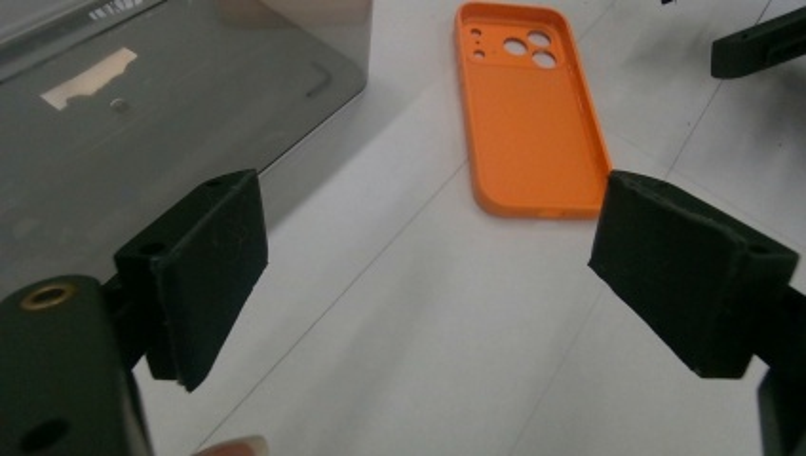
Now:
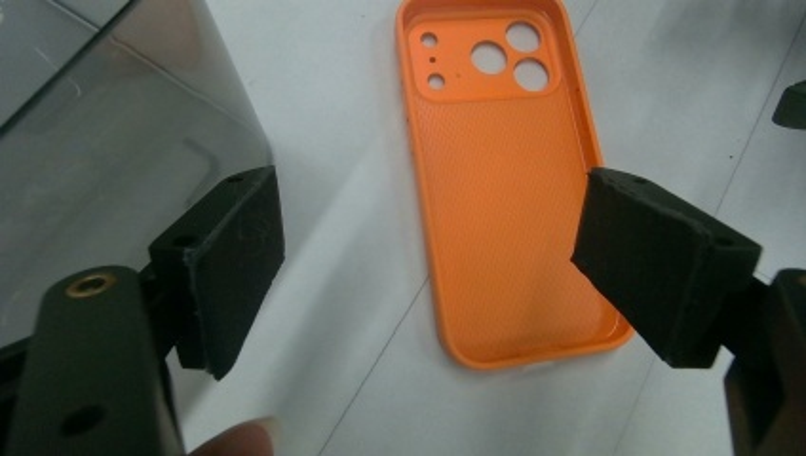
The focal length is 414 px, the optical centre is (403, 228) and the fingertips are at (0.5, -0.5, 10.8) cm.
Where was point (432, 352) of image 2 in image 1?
[468, 202]
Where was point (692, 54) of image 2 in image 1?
[659, 66]
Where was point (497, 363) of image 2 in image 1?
[516, 213]
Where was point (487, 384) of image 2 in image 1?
[508, 230]
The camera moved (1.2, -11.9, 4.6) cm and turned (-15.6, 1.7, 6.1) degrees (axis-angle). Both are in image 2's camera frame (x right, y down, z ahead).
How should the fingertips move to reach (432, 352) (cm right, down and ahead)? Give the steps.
Match in image 1: (468, 202)
Lens distortion: small
With the camera's turn undone = (468, 202) rotated by (15.6, -1.7, -6.1) degrees = (449, 78)
Parallax in y = 78 - 352 = -274 px
Pixels from centre = 78 - 228 = -150 px
Depth = (focal length * move down - pixels from centre * move ahead) / parallax = (414 * (-11.9) - (-150) * 4.6) / (-274) = (-4926.6 - (-690)) / (-274) = -4236.6 / (-274) = 15.5 cm
Right of the camera = (x - centre x) * depth / focal length = (432 - 403) * 15.5 / 414 = 1.1 cm
Down from the camera = (y - centre y) * depth / focal length = (352 - 228) * 15.5 / 414 = 4.6 cm
Offset = (right, down, depth) - fingertips = (1.1, 4.6, 15.5) - (0.5, -0.5, 10.8) = (0.6, 5.1, 4.7) cm
Between the fingers? no
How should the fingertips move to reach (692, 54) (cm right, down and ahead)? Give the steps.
Match in image 1: (659, 66)
Lens distortion: small
With the camera's turn undone = (659, 66) rotated by (15.6, -1.7, -6.1) degrees = (657, -111)
Parallax in y = -111 - 54 = -165 px
Pixels from centre = -111 - 228 = -339 px
Depth = (focal length * move down - pixels from centre * move ahead) / parallax = (414 * (-11.9) - (-339) * 4.6) / (-165) = (-4926.6 - (-1559.4)) / (-165) = -3367.2 / (-165) = 20.4 cm
Right of the camera ~ 14.4 cm
Down from the camera ~ -8.7 cm
Offset = (right, down, depth) - fingertips = (14.4, -8.7, 20.4) - (0.5, -0.5, 10.8) = (13.9, -8.2, 9.6) cm
Between the fingers? no
